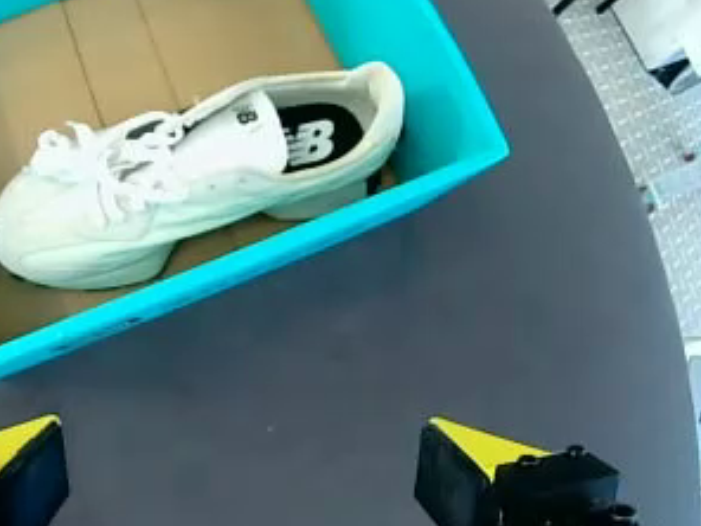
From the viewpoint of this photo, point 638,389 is 19 inches away.
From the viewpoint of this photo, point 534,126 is 19 inches away.
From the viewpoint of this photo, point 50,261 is 11 inches away.
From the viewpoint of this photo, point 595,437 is 18 inches away.
